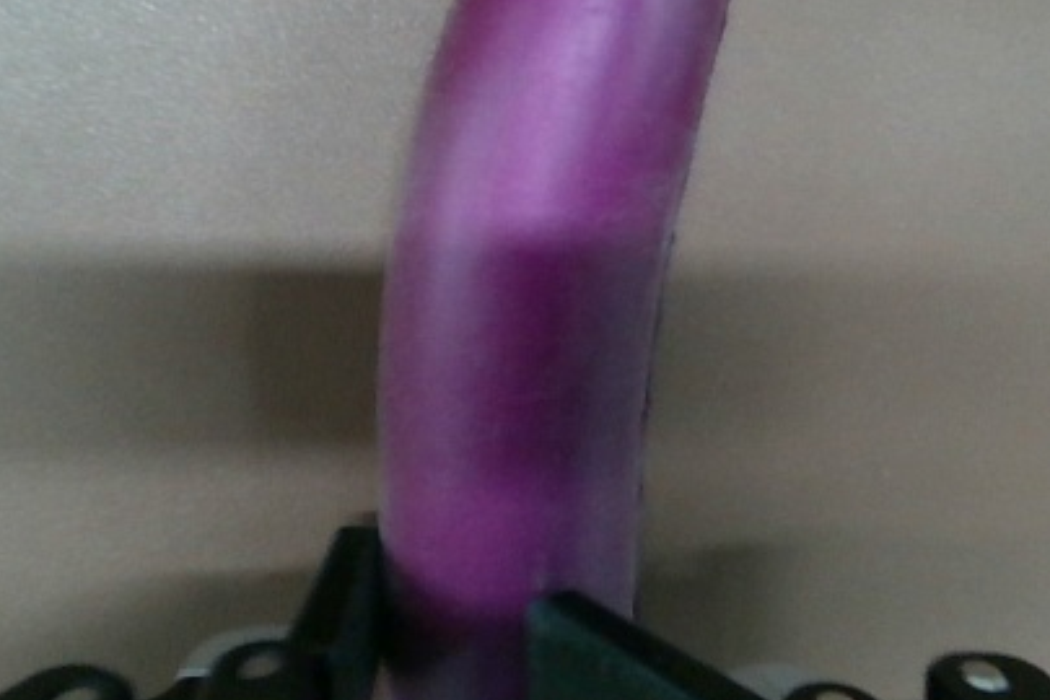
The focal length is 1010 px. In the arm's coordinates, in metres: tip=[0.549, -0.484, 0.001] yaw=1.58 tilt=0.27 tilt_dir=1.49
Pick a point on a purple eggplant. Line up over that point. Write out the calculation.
Purple eggplant: at (556, 133)
Where the gripper would land: (463, 590)
Offset right in the picture ~ 0.007 m
Offset up in the picture ~ 0.076 m
Picture right, in the arm's axes = (cos(yaw), sin(yaw)) = (cos(1.58), sin(1.58)) = (-0.009, 1.000)
Picture up, in the arm's axes = (-sin(yaw), cos(yaw)) = (-1.000, -0.009)
Move = offset right * picture right + offset up * picture up = 0.007 * (-0.009, 1.000) + 0.076 * (-1.000, -0.009) = (-0.076, 0.006) m
Target = tip + move = (0.549, -0.484) + (-0.076, 0.006) = (0.473, -0.478) m
Distance to move = sqrt((-0.076)**2 + 0.006**2) = 0.076 m
Lined up to begin with (within 0.02 m)? 0.076 >= 0.02, so no
